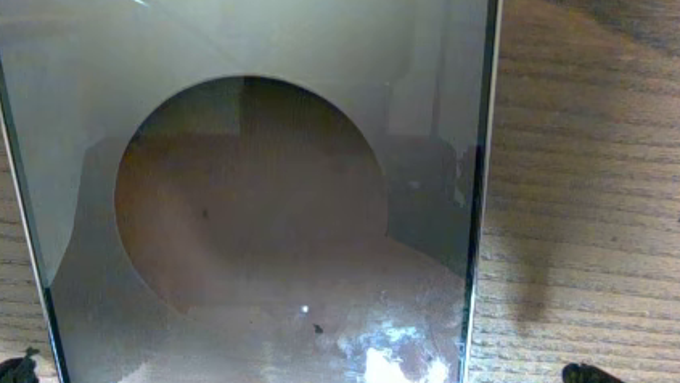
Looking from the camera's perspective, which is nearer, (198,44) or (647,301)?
(198,44)

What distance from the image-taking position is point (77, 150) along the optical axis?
88 mm

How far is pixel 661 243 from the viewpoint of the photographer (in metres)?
0.106

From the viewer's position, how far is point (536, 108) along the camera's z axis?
9.5 cm

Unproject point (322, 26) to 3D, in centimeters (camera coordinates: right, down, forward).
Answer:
(-0.3, -2.7, 8.6)

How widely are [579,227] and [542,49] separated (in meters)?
0.035

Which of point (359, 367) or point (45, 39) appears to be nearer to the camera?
point (45, 39)

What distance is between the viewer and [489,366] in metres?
0.111

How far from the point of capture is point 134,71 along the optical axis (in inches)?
3.36

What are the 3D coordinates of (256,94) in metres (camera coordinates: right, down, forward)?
(-0.014, -0.016, 0.088)

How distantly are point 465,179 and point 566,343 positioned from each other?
0.148ft

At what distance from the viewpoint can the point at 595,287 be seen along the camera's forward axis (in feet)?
0.353

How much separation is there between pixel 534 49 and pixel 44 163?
3.44 inches

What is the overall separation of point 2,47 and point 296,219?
56 mm

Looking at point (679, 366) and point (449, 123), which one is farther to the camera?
point (679, 366)

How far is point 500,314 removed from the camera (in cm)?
10.8

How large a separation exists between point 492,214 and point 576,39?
0.111 feet

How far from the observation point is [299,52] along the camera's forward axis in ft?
0.285

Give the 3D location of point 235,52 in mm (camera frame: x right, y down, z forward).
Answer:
(-17, -23, 86)

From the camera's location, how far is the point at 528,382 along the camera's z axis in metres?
0.113
